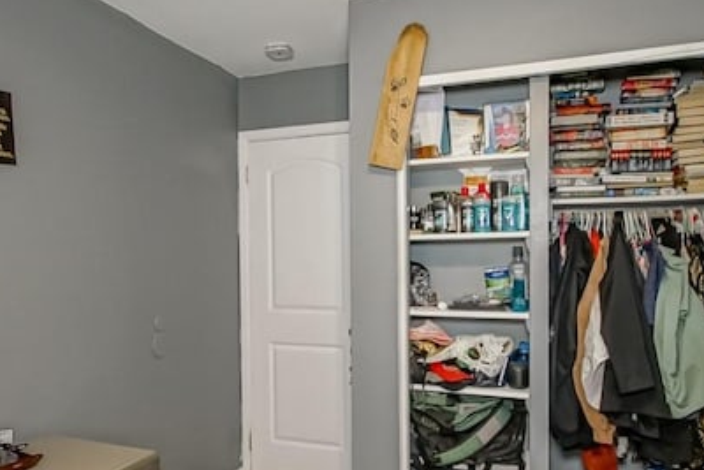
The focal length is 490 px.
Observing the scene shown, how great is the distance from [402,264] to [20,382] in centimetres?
158

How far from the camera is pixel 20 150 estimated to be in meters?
2.04

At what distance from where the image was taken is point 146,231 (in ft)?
8.53

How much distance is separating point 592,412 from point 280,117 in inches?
97.2

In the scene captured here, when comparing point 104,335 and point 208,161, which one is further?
point 208,161

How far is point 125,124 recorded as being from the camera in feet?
8.24

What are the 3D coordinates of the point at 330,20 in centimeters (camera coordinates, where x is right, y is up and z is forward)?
(-10, 108, 254)

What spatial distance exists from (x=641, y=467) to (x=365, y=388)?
1.50m

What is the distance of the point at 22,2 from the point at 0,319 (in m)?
1.23

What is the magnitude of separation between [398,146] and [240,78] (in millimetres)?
1646

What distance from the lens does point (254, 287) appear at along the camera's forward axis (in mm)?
3275

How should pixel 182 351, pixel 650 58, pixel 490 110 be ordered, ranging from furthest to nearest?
pixel 182 351 > pixel 490 110 > pixel 650 58

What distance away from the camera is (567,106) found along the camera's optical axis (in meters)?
2.32

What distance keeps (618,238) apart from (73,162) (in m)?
2.42

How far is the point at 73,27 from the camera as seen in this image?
228 centimetres

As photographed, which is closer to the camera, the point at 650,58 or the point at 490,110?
the point at 650,58

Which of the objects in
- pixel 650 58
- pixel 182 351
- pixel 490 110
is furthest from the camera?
pixel 182 351

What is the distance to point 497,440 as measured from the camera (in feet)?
6.72

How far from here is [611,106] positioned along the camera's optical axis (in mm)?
2291

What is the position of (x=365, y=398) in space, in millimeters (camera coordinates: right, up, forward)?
(70, -762, 2240)

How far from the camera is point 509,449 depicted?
6.67ft

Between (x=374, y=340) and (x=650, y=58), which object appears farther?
(x=374, y=340)

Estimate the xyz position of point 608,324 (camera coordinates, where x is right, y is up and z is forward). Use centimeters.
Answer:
(112, -39, 202)
